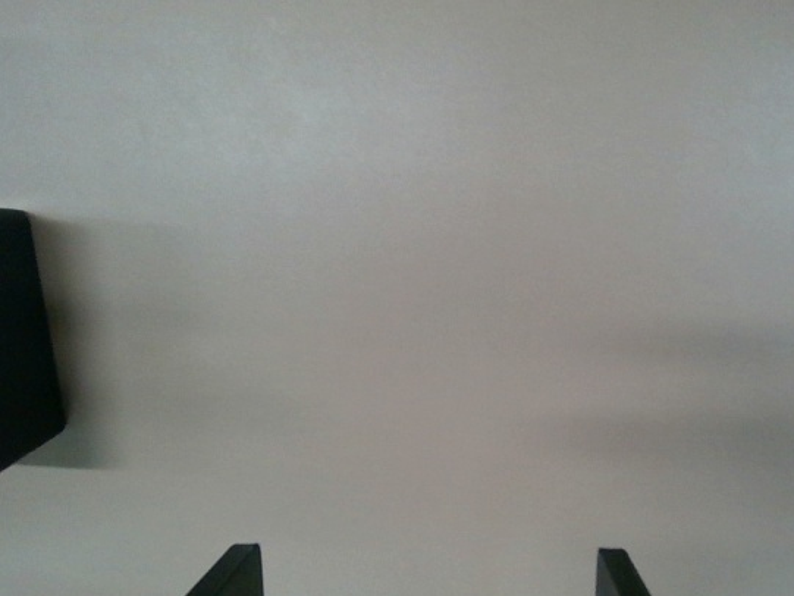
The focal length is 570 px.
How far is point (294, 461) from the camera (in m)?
0.567
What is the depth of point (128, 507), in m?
0.595
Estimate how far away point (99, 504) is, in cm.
59.7
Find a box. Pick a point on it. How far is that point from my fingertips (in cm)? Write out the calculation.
Where the fingertips would meet: pixel (435, 561), depth: about 16.4 cm
Box: pixel (22, 338), depth: about 51.4 cm
Forward = object depth - fingertip depth = 51.4 - 16.4 = 35.0 cm
Right of the fingertips: about -40.1 cm
Down from the fingertips: about -7.5 cm
Distance = sqrt(forward^2 + right^2 + down^2) = sqrt(35.0^2 + (-40.1)^2 + (-7.5)^2) = 53.8 cm
